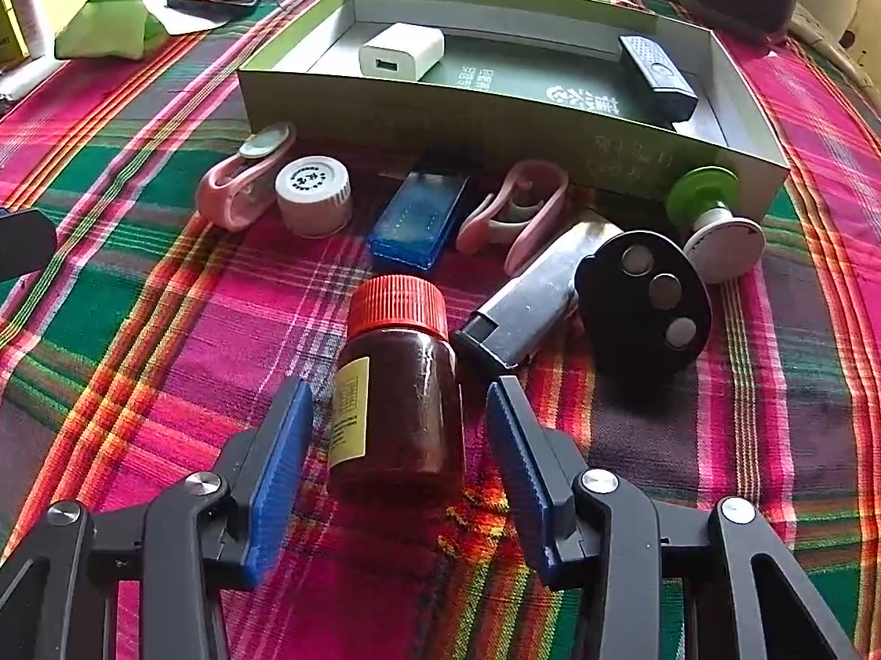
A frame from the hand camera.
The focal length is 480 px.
Operator: To push the black remote located at column 657, row 74 toward the white charger located at column 402, row 51, which side of the black remote located at column 657, row 74 does my hand go on, right or left, from the camera's view?
Robot: right
Operator: If you ran a tape measure from the lens to each object, which of the white charger located at column 402, row 51 or the brown bottle located at column 396, row 394 would give the smaller reading?
Robot: the brown bottle
Operator: To bring the camera into contact with one of the white charger located at column 402, row 51 or the brown bottle located at column 396, row 394, which needs less travel?
Robot: the brown bottle
Operator: Reading the image from right to left, which do you come to first, the white charger located at column 402, row 51 or the black remote located at column 657, row 74?
Robot: the black remote
